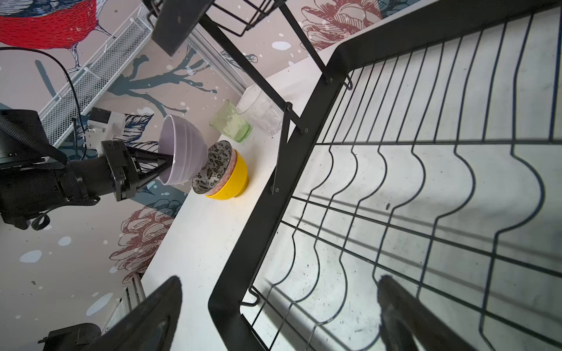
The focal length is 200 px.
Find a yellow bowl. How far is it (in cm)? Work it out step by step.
Location: (237, 183)
Opposite edges: (221, 199), (244, 161)
Size in the image = sqrt((244 - 221)^2 + (199 - 161)^2) = 44 px
Actual size ≈ 8.9 cm
Distance = focal length * actual size / size in the image = 200 * 8.9 / 44 = 40.5 cm
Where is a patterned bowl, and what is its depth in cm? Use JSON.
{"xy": [207, 178], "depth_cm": 45.1}
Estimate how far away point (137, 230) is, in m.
0.63
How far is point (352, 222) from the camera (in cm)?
22.5
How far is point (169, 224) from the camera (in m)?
0.69
